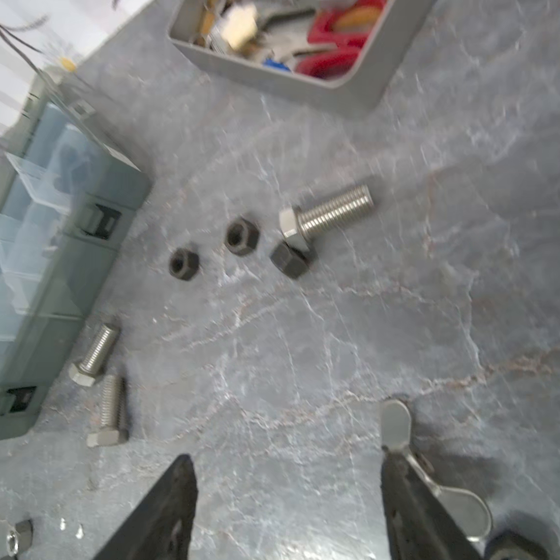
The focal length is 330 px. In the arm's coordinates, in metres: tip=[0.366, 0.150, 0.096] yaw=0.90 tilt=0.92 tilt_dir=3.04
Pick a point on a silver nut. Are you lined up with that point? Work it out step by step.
Silver nut: at (19, 534)
Where the gripper would land if it went straight down: (380, 436)
Error right in the picture ≈ -0.349 m
Error up in the picture ≈ -0.105 m
Picture right, in the arm's axes = (cos(yaw), sin(yaw)) = (cos(0.90), sin(0.90)) = (0.622, 0.783)
Picture up, in the arm's axes = (-sin(yaw), cos(yaw)) = (-0.783, 0.622)
Move = error right × picture right + error up × picture up = -0.349 × (0.622, 0.783) + (-0.105) × (-0.783, 0.622) = (-0.135, -0.339) m
Goal = tip + move = (0.366, 0.150) + (-0.135, -0.339) = (0.231, -0.189) m
Distance to move = √((-0.135)² + (-0.339)²) = 0.365 m
Lined up (within 0.02 m)? 0.365 ≥ 0.02, so no
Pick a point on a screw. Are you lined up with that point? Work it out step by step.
Screw: at (301, 224)
Where the gripper would land if it went straight down: (380, 436)
Error right in the picture ≈ -0.028 m
Error up in the picture ≈ 0.101 m
Picture right, in the arm's axes = (cos(yaw), sin(yaw)) = (cos(0.90), sin(0.90)) = (0.622, 0.783)
Picture up, in the arm's axes = (-sin(yaw), cos(yaw)) = (-0.783, 0.622)
Move = error right × picture right + error up × picture up = -0.028 × (0.622, 0.783) + 0.101 × (-0.783, 0.622) = (-0.096, 0.041) m
Goal = tip + move = (0.366, 0.150) + (-0.096, 0.041) = (0.270, 0.191) m
Distance to move = √((-0.096)² + 0.041²) = 0.104 m
Lined up (within 0.02 m)? 0.104 ≥ 0.02, so no
